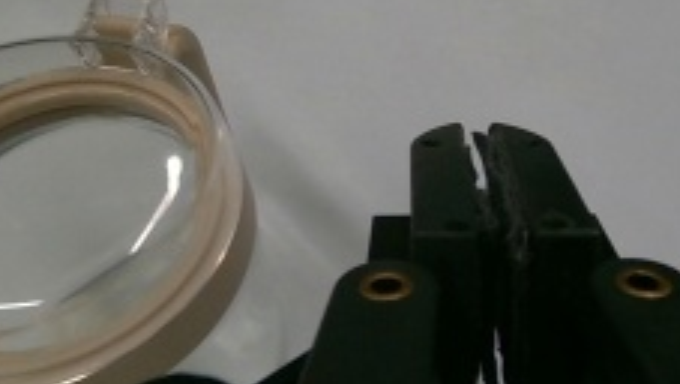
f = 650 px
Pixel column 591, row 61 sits 11.2 inches from the camera.
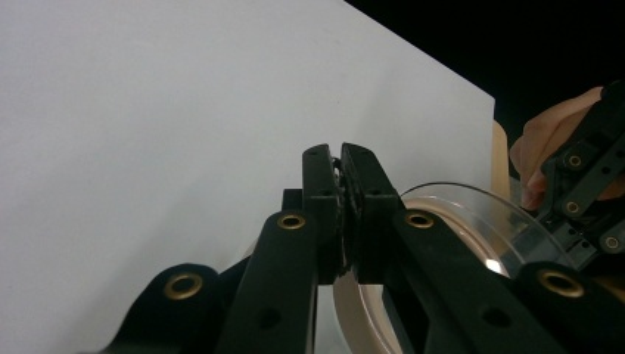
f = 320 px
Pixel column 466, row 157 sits 13.9 inches from the camera.
